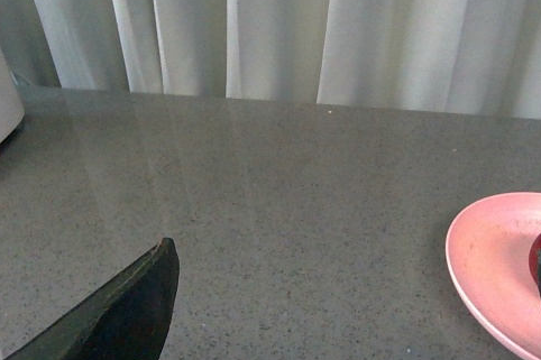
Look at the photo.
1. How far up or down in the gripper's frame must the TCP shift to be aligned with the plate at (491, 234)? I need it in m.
Go 0.23 m down.
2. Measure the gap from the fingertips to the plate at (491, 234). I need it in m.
I estimate 0.40 m.
